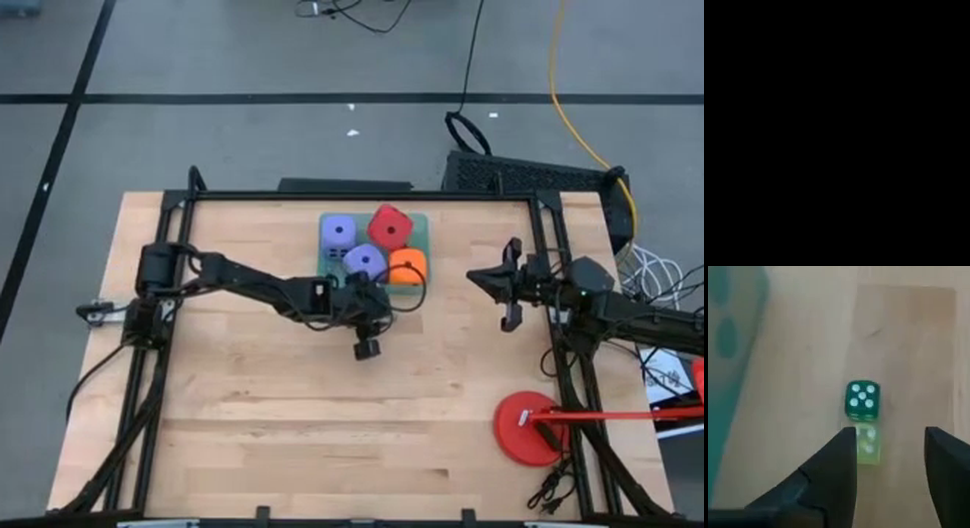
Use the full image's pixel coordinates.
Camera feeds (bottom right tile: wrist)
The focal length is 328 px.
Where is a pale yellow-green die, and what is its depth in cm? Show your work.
Position in the image: (867, 444)
Endpoints: (866, 423), (870, 464)
Apparent size = sqrt((870 - 866)**2 + (464 - 423)**2) = 41 px
Actual size ~ 1.6 cm
Depth = focal length * actual size / apparent size = 328 * 1.6 / 41 = 12.8 cm
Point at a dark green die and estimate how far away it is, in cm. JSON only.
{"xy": [862, 399], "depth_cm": 12.8}
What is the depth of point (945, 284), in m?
0.152
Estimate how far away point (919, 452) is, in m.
0.126
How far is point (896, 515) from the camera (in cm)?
11.9
